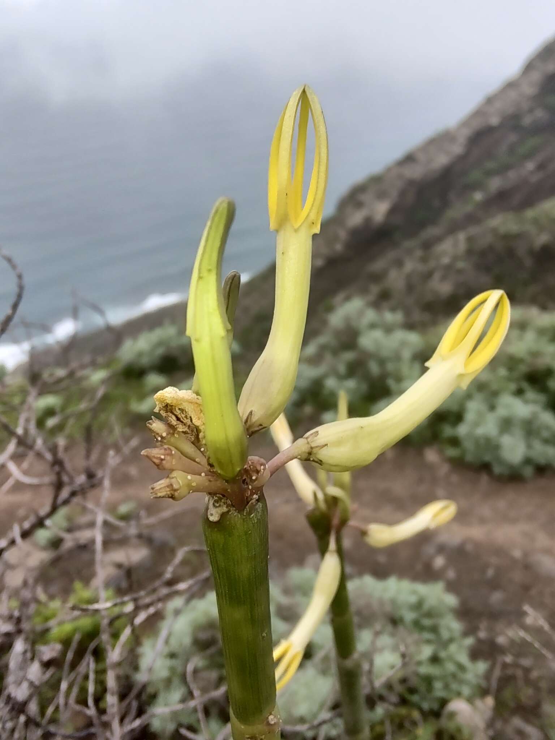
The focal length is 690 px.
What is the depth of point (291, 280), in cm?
12.6
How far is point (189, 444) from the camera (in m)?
0.12
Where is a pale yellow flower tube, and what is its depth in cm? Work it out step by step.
Position in the image: (289, 259)
Edges: (269, 425), (307, 88)
Size in pixels = √((307 - 269)² + (425 - 88)²) = 339 px
Physical size ≈ 6.2 cm
Depth = focal length · physical size / size in pixels = 690 · 6.2 / 339 = 12.6 cm
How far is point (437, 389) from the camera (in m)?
0.13
